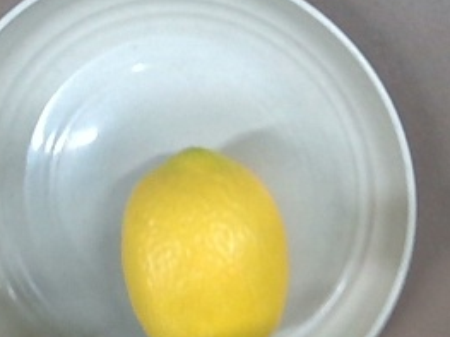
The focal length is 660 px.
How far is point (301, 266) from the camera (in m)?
0.278
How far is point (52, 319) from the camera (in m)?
0.296
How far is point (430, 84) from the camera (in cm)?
27.1
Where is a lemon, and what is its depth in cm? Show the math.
Pixel: (204, 236)
Opposite edges: (122, 258), (288, 258)
Apparent size = 288 - 122 = 166 px
True size ≈ 6.1 cm
Depth = focal length * true size / apparent size = 660 * 6.1 / 166 = 24.3 cm
